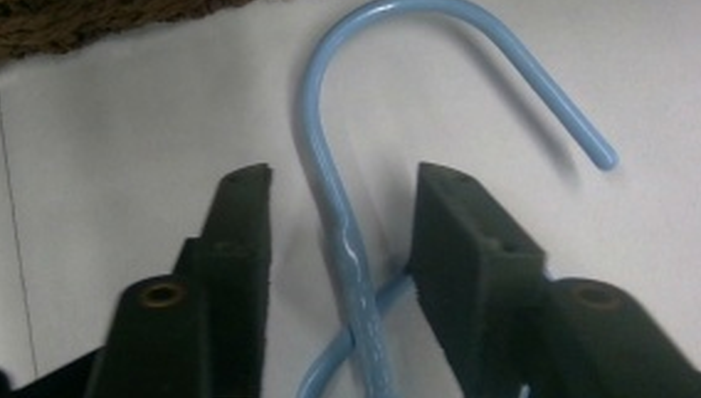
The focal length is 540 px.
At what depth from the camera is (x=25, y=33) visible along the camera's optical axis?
0.100 m

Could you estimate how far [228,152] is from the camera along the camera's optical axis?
116 mm

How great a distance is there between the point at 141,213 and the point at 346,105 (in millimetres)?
51

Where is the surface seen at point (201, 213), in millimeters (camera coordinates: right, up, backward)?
(-33, -3, -114)

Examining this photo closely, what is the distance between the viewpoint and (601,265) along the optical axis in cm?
12.0

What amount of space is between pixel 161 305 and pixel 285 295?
0.051m

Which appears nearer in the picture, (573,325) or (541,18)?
(573,325)

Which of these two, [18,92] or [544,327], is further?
[18,92]

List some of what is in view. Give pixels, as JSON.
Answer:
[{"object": "light blue wire hanger", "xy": [354, 258]}]

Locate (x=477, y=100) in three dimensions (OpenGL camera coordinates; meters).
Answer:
(0.028, 0.022, -0.122)

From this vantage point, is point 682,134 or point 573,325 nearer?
point 573,325

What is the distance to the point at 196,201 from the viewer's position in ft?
0.376

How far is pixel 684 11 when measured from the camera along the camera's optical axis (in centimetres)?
12.8

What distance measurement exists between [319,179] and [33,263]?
65 mm

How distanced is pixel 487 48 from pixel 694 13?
4.8 centimetres

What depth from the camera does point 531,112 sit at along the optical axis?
0.123m

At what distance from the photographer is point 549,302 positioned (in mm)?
71

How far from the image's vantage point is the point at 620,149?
0.123m
